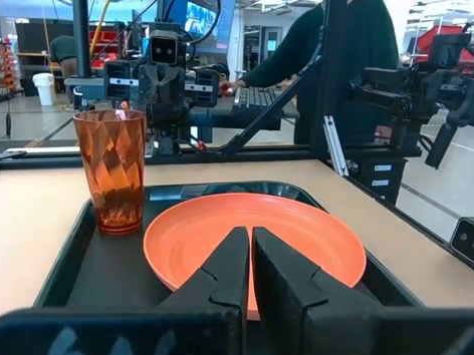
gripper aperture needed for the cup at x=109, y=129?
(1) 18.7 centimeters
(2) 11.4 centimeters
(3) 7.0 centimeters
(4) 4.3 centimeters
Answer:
(3)
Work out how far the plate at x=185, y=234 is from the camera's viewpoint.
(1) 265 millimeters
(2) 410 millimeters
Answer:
(2)
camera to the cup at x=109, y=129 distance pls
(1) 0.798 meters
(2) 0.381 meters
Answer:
(2)
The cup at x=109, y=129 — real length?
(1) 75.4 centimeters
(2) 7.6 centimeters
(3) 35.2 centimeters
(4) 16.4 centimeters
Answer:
(4)
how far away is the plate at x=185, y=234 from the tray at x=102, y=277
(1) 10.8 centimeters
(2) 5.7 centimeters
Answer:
(1)
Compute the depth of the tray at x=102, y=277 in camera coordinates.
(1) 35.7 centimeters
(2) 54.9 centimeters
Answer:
(1)
